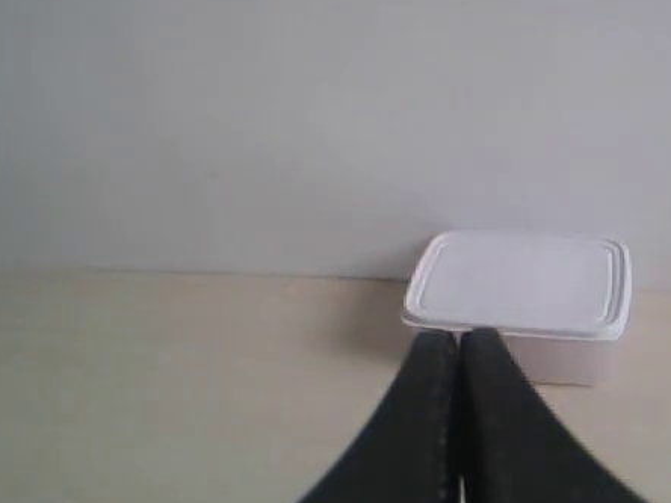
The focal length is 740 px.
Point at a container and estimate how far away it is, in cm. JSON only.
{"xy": [522, 296], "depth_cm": 62.3}
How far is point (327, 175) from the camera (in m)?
0.691
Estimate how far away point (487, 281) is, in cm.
64.6
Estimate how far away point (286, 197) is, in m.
0.717
